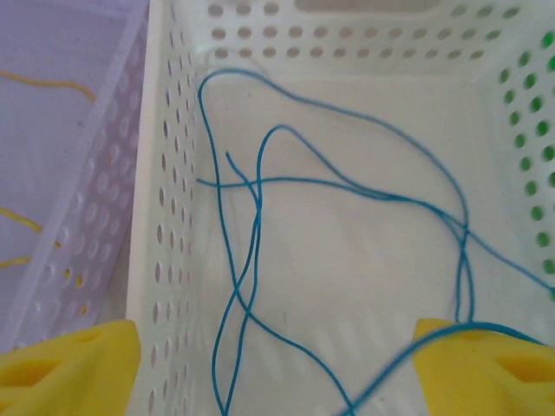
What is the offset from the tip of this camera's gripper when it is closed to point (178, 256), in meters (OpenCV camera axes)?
(-0.044, -0.014, 0.064)

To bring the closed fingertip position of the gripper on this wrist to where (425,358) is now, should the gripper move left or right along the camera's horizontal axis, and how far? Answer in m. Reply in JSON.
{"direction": "right", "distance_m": 0.039}

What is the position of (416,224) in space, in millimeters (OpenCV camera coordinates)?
(87, 9, 205)

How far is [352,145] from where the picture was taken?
216 mm

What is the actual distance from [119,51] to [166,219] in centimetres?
7.2

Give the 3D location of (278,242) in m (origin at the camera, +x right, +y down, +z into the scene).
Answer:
(0.004, 0.019, 0.199)

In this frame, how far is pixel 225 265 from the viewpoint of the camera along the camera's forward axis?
19.4cm

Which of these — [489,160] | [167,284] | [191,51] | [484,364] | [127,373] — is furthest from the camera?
[489,160]

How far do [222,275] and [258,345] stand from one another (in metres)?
0.04

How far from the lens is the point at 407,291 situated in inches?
7.68

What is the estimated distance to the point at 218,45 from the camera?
20.0 centimetres

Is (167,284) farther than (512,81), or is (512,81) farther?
(512,81)

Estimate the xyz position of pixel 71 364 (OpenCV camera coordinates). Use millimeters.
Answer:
(-40, 31, 67)

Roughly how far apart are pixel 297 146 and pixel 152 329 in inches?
5.42

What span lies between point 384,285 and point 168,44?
0.550ft

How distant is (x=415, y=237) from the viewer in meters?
0.20

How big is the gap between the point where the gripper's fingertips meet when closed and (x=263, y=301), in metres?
0.10

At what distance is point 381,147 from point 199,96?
118 millimetres

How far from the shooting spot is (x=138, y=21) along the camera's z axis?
0.467 feet

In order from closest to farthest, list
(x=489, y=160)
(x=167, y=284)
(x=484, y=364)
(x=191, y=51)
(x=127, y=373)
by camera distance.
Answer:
(x=484, y=364), (x=127, y=373), (x=167, y=284), (x=191, y=51), (x=489, y=160)

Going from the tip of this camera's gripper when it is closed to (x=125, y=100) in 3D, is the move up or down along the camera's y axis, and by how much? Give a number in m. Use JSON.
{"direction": "up", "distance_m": 0.082}

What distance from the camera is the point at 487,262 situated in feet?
0.66

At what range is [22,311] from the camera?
0.11m

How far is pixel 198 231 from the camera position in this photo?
195 millimetres

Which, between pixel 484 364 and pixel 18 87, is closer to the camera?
pixel 484 364

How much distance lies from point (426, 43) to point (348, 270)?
145 mm

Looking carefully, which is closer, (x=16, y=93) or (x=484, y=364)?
(x=484, y=364)
